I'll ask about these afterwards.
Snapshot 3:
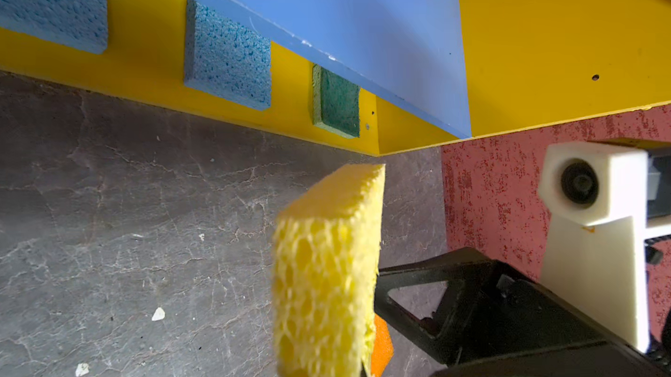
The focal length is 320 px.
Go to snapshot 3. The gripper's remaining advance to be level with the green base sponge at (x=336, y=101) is 31.3 cm.
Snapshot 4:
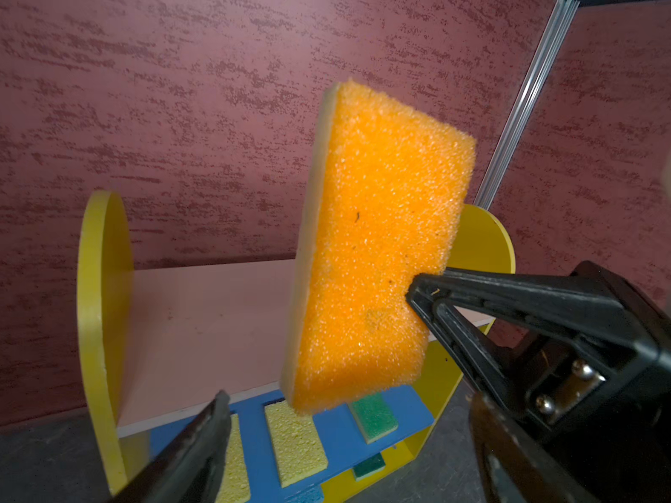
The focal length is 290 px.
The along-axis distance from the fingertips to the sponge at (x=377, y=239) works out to 4.1 cm.
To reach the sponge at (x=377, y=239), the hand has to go right.
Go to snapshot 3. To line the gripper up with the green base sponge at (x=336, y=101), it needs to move 0.7 cm to the right.
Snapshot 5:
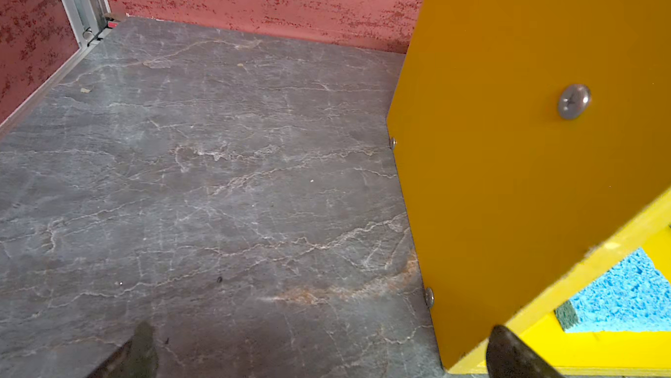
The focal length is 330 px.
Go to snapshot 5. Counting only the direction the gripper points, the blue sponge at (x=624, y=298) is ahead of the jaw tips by 7.4 cm.
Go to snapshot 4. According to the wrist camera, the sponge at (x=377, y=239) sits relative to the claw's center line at 3.9 cm up.
